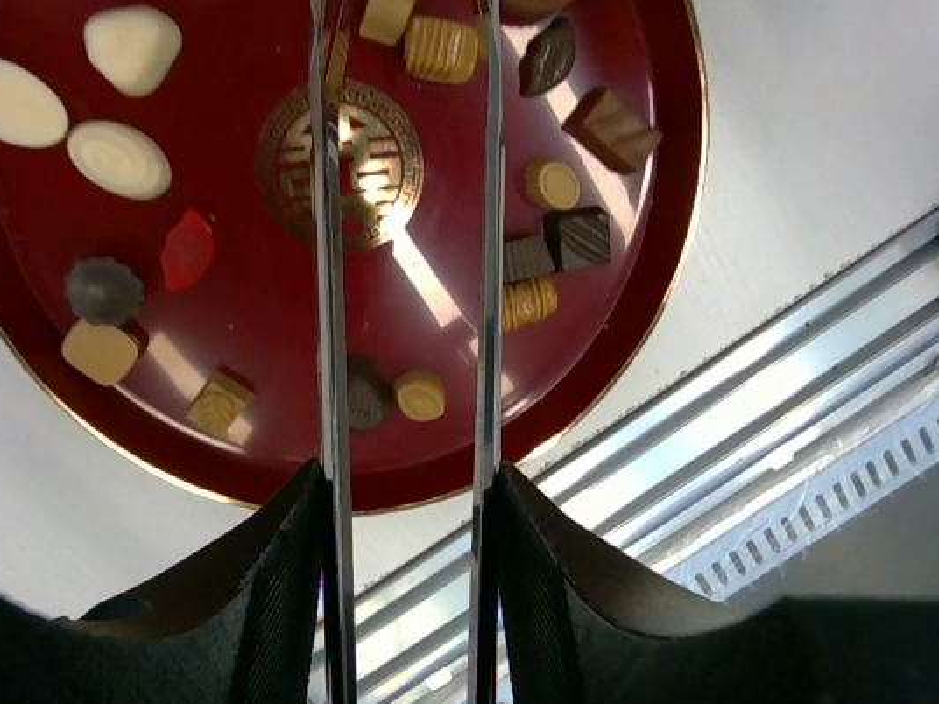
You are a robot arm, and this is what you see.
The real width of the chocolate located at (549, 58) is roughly 0.02 m.
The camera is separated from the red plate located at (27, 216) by 0.28 m.
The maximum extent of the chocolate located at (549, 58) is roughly 0.03 m.
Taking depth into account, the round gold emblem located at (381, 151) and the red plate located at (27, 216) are 0.15 m apart.
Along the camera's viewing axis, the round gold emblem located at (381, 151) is 0.29 m out.
